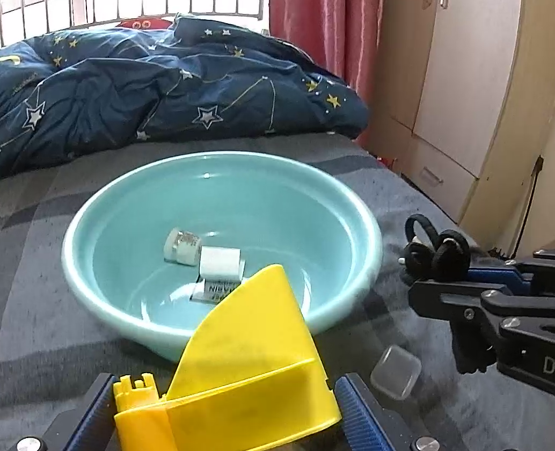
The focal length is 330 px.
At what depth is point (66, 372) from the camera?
0.716ft

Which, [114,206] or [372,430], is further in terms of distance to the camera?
[114,206]

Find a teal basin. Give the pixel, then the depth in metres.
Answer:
(103, 220), 0.289 metres

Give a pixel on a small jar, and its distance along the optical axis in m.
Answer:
(181, 244), 0.338 m

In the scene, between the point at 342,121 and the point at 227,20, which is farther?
the point at 227,20

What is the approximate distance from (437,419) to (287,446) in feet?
0.451

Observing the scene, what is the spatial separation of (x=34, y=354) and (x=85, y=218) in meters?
0.138

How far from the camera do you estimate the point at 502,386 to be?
246 millimetres

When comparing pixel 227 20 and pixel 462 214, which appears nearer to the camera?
pixel 462 214

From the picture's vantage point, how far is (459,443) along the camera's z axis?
202 mm

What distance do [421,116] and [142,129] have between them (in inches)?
40.29

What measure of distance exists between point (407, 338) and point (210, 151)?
47.2cm

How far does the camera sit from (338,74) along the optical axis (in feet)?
3.728

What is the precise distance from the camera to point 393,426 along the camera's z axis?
7.6 cm

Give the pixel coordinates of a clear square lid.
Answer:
(396, 371)

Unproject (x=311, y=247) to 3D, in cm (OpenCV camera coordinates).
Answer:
(3.7, 2.3, 36.0)

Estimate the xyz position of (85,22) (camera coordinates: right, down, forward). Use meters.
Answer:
(-0.942, -1.168, 1.318)

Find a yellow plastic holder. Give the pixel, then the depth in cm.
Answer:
(232, 402), 9.5 cm

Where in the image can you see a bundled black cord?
[436, 249]

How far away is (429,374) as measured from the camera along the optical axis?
0.854 feet

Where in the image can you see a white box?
(221,261)

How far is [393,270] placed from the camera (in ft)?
1.226

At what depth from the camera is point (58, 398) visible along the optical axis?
0.199 m
